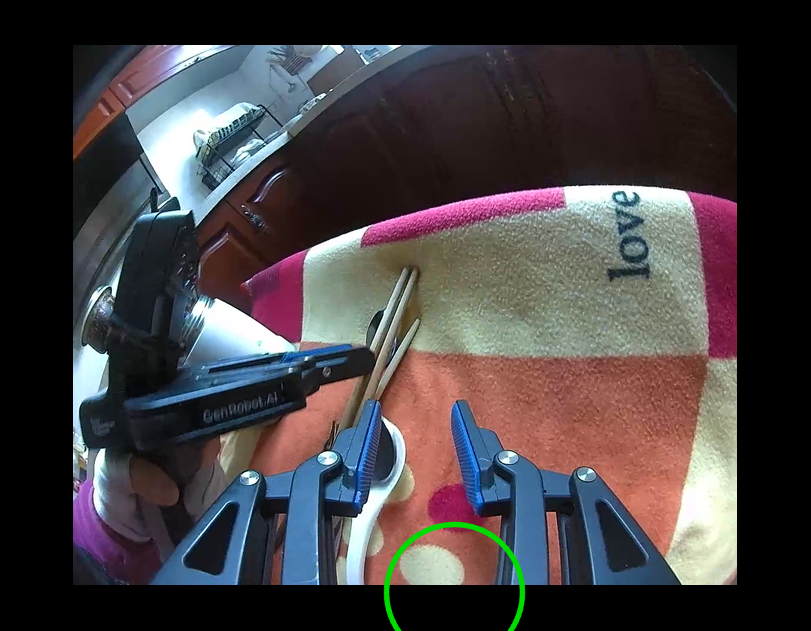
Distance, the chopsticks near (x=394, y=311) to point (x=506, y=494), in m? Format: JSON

{"answer_m": 0.143}

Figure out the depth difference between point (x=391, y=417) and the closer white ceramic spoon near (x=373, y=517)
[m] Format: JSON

{"answer_m": 0.048}

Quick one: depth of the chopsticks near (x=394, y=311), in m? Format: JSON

{"answer_m": 0.188}

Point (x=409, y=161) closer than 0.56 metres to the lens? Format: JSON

{"answer": false}

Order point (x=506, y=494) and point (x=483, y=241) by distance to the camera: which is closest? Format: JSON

{"answer": "point (x=506, y=494)"}

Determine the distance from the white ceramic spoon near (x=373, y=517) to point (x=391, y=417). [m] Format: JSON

{"answer_m": 0.068}

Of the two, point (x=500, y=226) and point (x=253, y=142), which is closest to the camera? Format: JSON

{"answer": "point (x=500, y=226)"}

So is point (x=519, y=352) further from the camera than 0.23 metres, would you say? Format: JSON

{"answer": false}

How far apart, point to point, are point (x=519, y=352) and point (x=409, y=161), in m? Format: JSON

{"answer_m": 0.878}

